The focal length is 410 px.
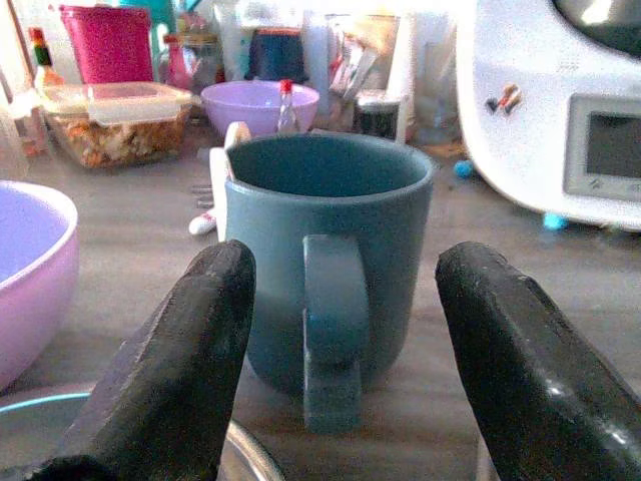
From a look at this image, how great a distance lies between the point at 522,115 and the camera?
307 mm

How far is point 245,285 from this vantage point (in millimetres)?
92

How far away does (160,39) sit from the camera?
55.5 cm

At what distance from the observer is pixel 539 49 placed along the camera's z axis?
0.32m

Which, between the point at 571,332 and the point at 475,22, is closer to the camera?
the point at 571,332

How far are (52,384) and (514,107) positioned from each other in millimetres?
338

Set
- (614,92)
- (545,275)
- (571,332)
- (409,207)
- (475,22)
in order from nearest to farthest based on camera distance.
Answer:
(571,332) < (409,207) < (545,275) < (614,92) < (475,22)

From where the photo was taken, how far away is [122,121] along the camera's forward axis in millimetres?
366

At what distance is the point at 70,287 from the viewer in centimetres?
15.7

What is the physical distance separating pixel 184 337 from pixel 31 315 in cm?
10.5

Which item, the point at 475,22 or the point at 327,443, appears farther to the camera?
the point at 475,22

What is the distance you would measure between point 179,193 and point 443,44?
14.50 inches

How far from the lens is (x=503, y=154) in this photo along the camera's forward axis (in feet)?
0.99

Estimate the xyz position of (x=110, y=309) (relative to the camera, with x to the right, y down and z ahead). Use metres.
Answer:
(-0.107, 0.040, 0.208)

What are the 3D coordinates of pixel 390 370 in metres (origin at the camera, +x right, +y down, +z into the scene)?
(0.031, 0.060, 0.173)

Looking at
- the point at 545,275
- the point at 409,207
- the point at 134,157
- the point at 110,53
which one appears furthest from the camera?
the point at 110,53

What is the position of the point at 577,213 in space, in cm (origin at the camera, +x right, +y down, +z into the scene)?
(18.2, -1.2, 28.1)

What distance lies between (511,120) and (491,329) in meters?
0.29

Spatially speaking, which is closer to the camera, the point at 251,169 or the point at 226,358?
the point at 226,358

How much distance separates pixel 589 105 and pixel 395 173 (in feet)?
0.70

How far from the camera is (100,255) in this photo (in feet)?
0.84

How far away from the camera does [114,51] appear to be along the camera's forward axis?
1.597 feet

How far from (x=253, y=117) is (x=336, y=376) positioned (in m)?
0.35
